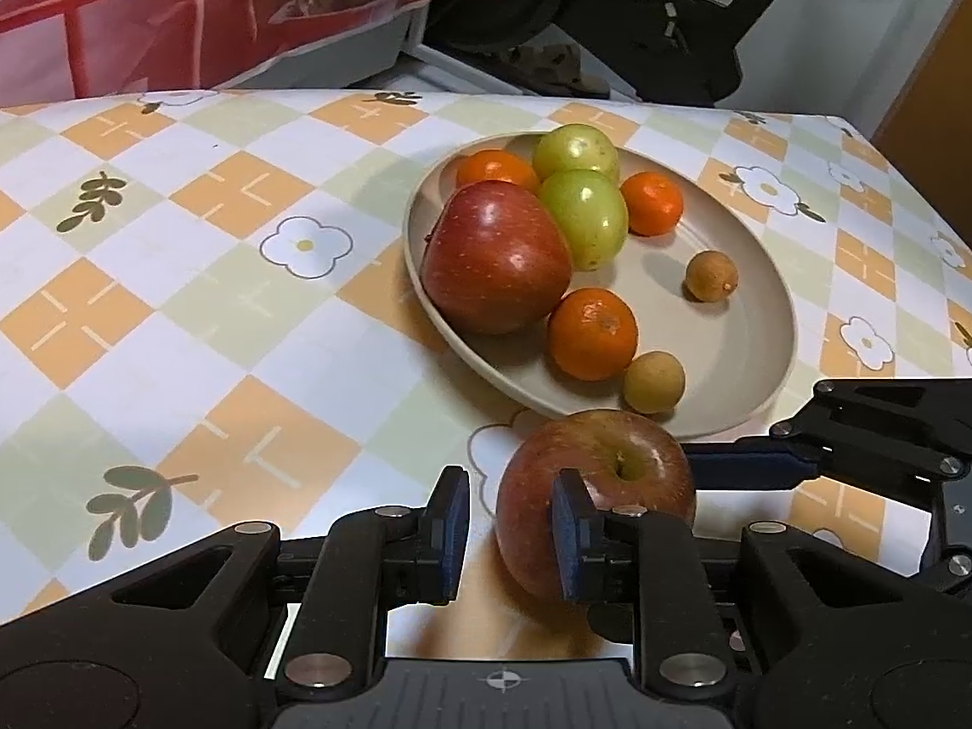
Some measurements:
[request] Measured side to side, is the red apple near (496, 259) larger than 3 in? Reply YES or NO.
[reply] NO
[request] which one closer to camera, the red apple near (496, 259) or the green fruit near (585, 205)?
[reply] Pretty sure it's the red apple.
[request] Next, the distance between the red apple near (496, 259) and the green fruit near (585, 205).
[reply] About 2.8 in.
